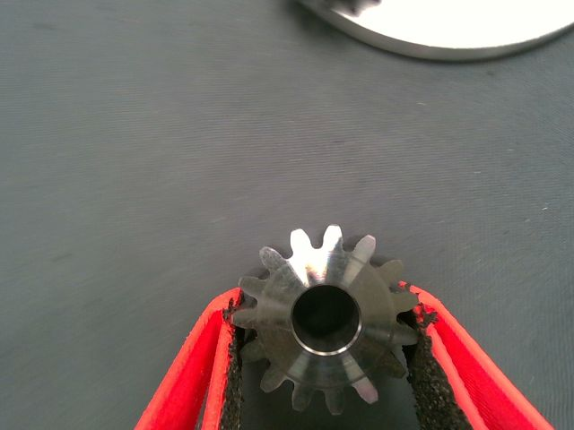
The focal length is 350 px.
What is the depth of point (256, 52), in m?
0.106
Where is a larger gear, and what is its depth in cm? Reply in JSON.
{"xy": [319, 345], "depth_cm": 7.5}
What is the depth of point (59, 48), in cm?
10.5
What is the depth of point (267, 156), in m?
0.104
